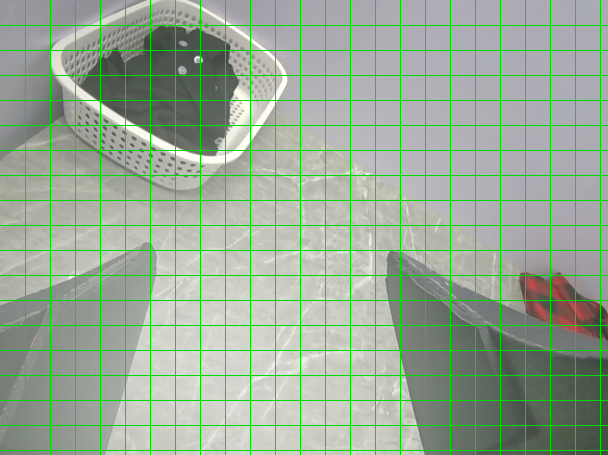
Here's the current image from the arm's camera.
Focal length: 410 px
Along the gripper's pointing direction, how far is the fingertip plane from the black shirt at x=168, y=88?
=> The black shirt at x=168, y=88 is 14.5 inches ahead.
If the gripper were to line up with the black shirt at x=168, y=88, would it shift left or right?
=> Easy: left.
